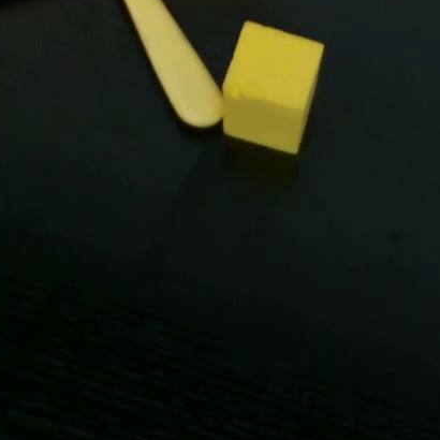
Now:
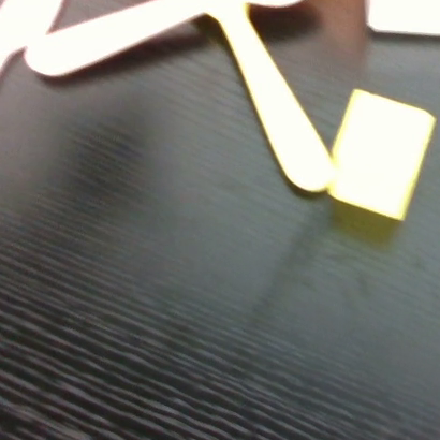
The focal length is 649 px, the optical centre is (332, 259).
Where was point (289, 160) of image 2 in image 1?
[178, 96]
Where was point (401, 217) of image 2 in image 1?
[296, 151]
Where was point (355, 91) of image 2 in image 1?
[246, 23]
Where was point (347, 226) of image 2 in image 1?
[241, 165]
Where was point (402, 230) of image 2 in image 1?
[299, 169]
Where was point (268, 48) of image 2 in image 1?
out of view
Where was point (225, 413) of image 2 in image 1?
[117, 360]
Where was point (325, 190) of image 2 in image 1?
[217, 127]
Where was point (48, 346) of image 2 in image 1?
out of view
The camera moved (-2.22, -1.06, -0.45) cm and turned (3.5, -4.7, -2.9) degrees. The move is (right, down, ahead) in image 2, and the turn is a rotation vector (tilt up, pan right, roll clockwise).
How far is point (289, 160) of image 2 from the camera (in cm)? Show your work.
Match in image 1: (178, 96)
Lens distortion: small
Without the rotation = (178, 96) rotated by (-3.5, 4.7, 2.9) degrees = (242, 134)
Disparity in x = 242 − 289 = -47 px
Pixels from centre = 242 − 332 = -90 px
Depth = (focal length × move right − pixels from centre × move ahead) ÷ disparity = (649 × (-2.22) − (-90) × (-0.45)) ÷ (-47) = (-1440.78 − 40.5) ÷ (-47) = -1481.28 ÷ (-47) = 31.5 cm
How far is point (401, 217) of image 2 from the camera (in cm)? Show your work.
Match in image 1: (296, 151)
Lens distortion: small
Without the rotation = (296, 151) rotated by (-3.5, 4.7, 2.9) degrees = (354, 191)
Disparity in x = 354 − 401 = -47 px
Pixels from centre = 354 − 332 = 22 px
Depth = (focal length × move right − pixels from centre × move ahead) ÷ disparity = (649 × (-2.22) − 22 × (-0.45)) ÷ (-47) = (-1440.78 − (-9.9)) ÷ (-47) = -1430.88 ÷ (-47) = 30.4 cm
